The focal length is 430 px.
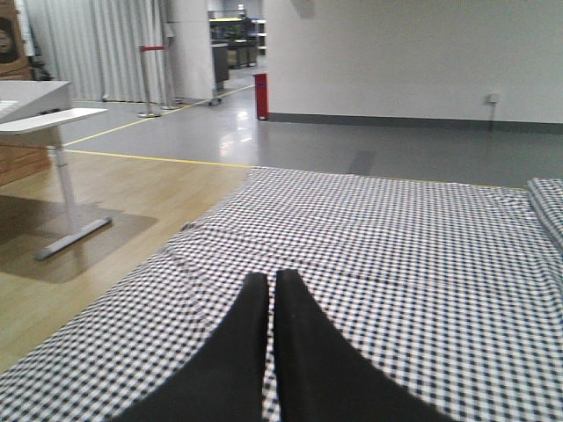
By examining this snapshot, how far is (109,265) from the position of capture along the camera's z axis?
207.6 centimetres

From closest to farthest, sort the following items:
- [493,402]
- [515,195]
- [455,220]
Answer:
[493,402], [455,220], [515,195]

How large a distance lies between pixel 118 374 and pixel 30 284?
1.464 metres

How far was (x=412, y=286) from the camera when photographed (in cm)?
94.7

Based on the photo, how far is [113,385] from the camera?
719 millimetres

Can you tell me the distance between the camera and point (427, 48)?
4183 mm

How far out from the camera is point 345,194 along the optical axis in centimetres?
148.9

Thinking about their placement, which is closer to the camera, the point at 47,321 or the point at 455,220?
the point at 455,220

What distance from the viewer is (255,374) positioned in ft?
0.240

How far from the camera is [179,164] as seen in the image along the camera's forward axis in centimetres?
354.4

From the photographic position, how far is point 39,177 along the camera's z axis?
3.397 m

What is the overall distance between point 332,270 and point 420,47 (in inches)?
148.62

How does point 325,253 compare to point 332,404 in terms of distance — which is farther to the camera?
point 325,253

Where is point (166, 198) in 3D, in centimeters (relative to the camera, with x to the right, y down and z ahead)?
(-69.3, 3.1, 288.0)

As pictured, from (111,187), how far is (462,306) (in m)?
2.702

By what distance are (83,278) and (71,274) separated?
7.2 centimetres

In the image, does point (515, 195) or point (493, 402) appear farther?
point (515, 195)

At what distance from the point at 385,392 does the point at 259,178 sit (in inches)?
64.03

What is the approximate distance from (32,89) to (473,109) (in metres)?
3.751

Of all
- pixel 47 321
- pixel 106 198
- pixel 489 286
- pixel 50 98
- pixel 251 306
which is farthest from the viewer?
pixel 106 198

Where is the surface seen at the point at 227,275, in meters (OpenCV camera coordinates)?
(-0.104, 0.192, 1.019)

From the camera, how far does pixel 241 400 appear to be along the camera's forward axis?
0.208ft

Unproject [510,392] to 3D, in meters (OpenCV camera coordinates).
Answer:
(0.364, 0.303, 0.673)
